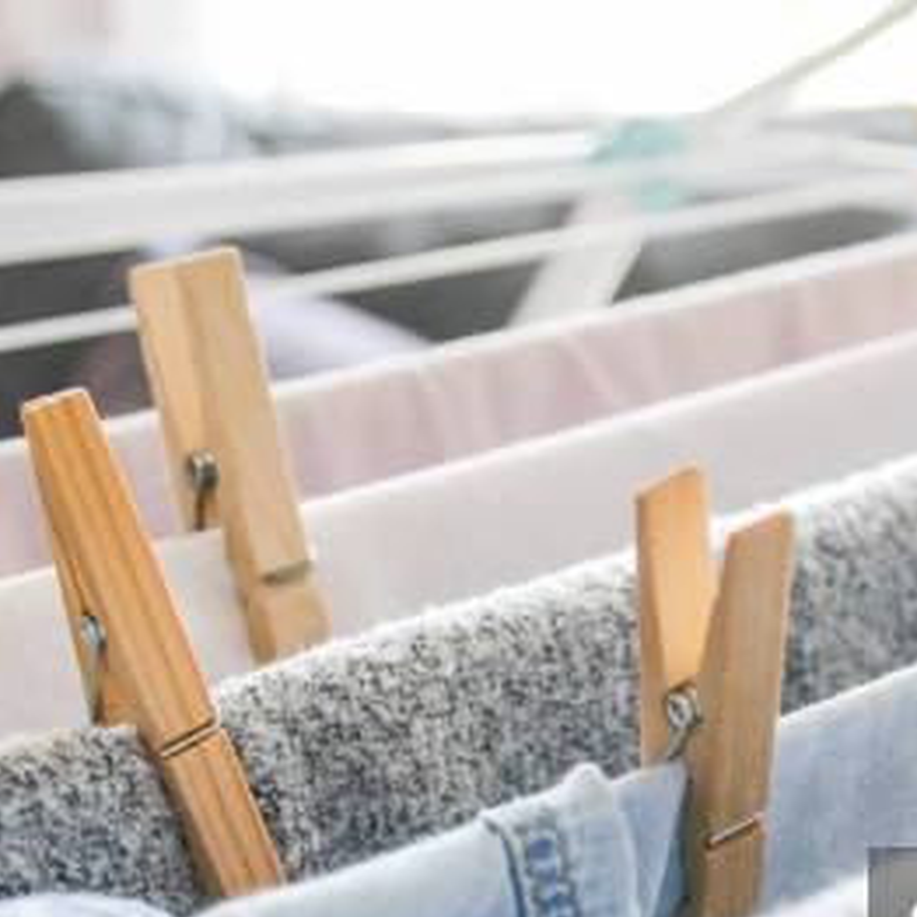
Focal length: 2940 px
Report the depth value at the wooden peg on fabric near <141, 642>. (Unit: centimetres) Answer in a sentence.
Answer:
From the lens, the wooden peg on fabric near <141, 642> is about 40.4 cm away.
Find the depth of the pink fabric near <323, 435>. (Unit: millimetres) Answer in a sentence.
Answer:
The camera is separated from the pink fabric near <323, 435> by 581 mm.
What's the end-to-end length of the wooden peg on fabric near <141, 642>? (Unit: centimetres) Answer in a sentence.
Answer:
Measured along its longest side, the wooden peg on fabric near <141, 642> is about 7.3 cm.
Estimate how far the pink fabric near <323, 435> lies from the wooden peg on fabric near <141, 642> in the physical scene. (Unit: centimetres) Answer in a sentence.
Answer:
In the real scene, the wooden peg on fabric near <141, 642> and the pink fabric near <323, 435> are separated by 18.3 cm, point to point.
